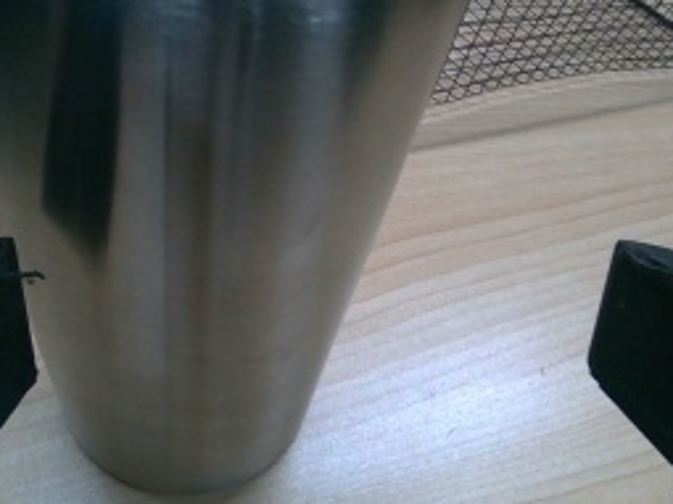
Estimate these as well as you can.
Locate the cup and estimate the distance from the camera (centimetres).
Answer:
(193, 215), 9 cm
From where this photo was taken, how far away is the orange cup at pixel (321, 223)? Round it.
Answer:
I can't answer that: there isn't an orange cup in the photo.
